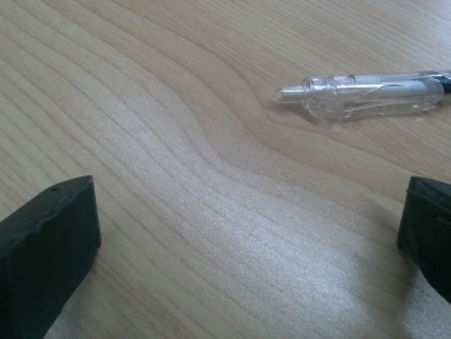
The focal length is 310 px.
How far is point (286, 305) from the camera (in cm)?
8.8
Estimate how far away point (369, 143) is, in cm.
11.1
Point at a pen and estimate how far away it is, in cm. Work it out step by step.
Pixel: (343, 96)
Endpoints: (396, 73), (398, 113)
Size in the image = sqrt((398 - 396)^2 + (113 - 73)^2) = 40 px
Actual size ≈ 1.5 cm
Distance from the camera = focal length * actual size / size in the image = 310 * 1.5 / 40 = 11.6 cm
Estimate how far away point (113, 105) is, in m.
0.119
